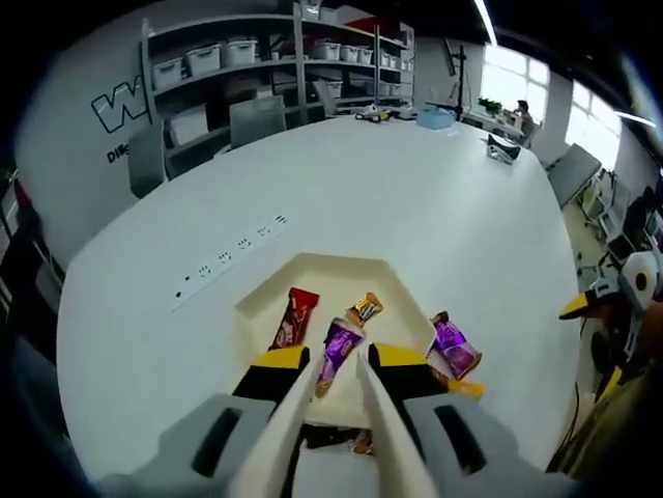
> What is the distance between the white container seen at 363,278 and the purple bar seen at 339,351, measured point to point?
~0.106 m
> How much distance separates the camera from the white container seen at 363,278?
~0.281 m
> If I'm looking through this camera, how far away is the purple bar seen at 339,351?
~0.202 m
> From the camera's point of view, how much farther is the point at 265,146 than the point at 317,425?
~0.597 m
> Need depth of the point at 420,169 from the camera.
~0.555 m
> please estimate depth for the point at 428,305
~0.259 m
